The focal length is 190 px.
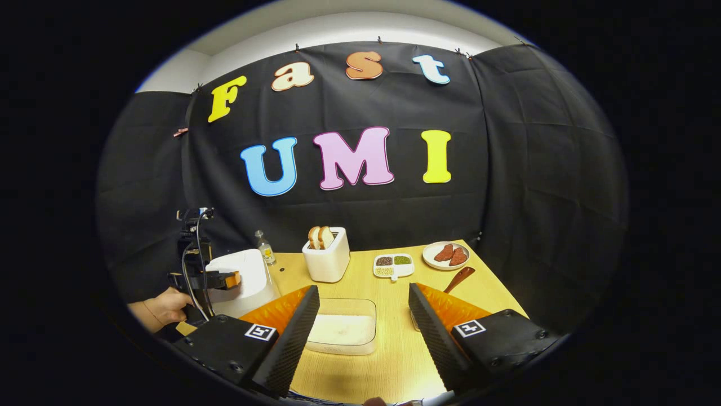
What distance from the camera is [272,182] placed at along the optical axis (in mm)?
829

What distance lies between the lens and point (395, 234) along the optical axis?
0.934 m

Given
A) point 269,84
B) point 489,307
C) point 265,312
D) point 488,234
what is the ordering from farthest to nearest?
point 488,234 > point 269,84 > point 489,307 > point 265,312

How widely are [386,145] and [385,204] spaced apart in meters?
0.327

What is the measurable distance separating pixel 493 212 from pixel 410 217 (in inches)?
20.67

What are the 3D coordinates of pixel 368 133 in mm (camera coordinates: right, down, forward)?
(36, -393, 787)

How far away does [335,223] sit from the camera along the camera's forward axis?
907 millimetres

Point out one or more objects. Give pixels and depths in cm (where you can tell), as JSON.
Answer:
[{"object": "cooker", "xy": [248, 273]}, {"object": "wooden spoon", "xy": [459, 277], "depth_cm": 33.3}, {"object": "small bottle", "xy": [262, 247], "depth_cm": 71.1}, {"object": "white toaster", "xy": [327, 260], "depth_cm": 59.2}, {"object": "wooden table", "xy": [394, 349]}]

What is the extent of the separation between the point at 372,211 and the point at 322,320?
613 millimetres

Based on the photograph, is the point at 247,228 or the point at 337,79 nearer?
the point at 337,79

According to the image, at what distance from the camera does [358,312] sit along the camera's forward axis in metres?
0.451

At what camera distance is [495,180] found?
822mm

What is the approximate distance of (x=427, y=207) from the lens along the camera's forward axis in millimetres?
899

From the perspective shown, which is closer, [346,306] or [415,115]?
[346,306]

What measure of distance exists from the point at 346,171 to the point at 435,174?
44.8cm

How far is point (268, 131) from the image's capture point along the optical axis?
0.748 meters

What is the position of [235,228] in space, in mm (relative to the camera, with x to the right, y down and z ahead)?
(-728, 139, 863)

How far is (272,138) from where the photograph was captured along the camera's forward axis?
29.99 inches
